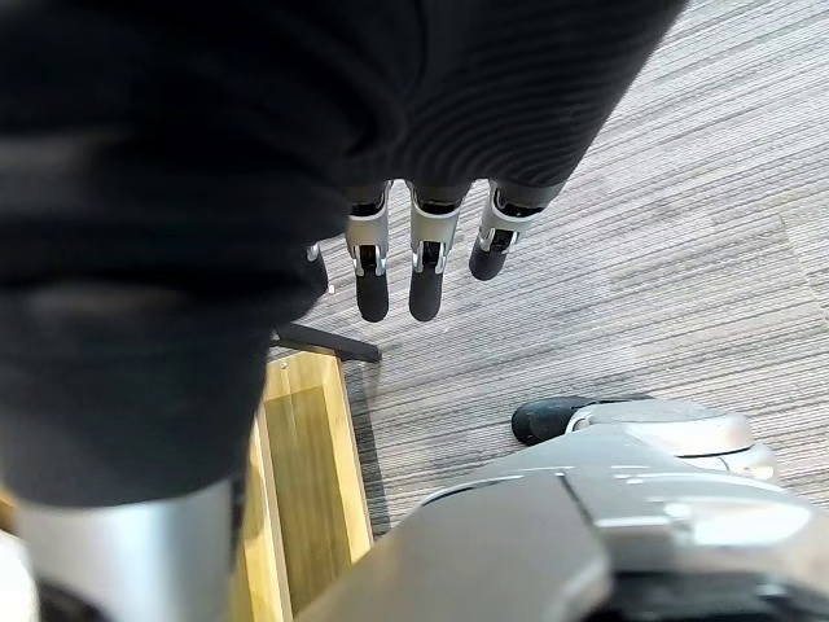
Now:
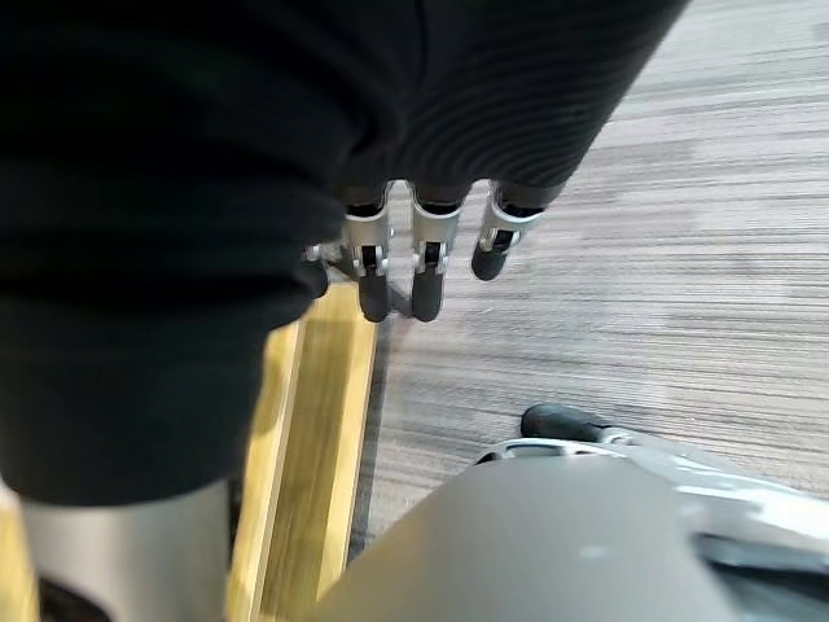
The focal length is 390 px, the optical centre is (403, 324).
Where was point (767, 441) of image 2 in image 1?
[744, 367]
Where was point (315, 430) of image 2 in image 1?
[316, 507]
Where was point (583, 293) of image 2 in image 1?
[526, 284]
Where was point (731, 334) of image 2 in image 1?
[672, 278]
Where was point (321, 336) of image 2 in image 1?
[294, 409]
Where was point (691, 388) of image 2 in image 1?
[655, 340]
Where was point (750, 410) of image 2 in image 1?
[717, 342]
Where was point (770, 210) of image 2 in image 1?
[664, 153]
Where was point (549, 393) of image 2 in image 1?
[529, 389]
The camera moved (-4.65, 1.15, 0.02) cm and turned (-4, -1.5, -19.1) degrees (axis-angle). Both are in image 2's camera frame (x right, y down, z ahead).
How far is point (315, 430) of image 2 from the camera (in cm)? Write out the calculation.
Same point in image 1: (316, 507)
Lens distortion: small
Without the rotation = (316, 507) rotated by (4, 1.5, 19.1) degrees = (280, 439)
Parallax in x = 280 - 315 = -35 px
Pixels from centre = 280 - 403 = -123 px
Depth = (focal length * move right - pixels from centre * move ahead) / parallax = (390 * (-4.65) - (-123) * 0.02) / (-35) = (-1813.5 - (-2.46)) / (-35) = -1811.04 / (-35) = 51.7 cm
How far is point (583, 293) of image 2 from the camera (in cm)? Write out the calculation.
Same point in image 1: (526, 284)
Lens distortion: small
Without the rotation = (526, 284) rotated by (4, 1.5, 19.1) degrees = (549, 301)
Parallax in x = 549 - 583 = -34 px
Pixels from centre = 549 - 403 = 146 px
Depth = (focal length * move right - pixels from centre * move ahead) / parallax = (390 * (-4.65) - 146 * 0.02) / (-34) = (-1813.5 - 2.92) / (-34) = -1816.42 / (-34) = 53.4 cm
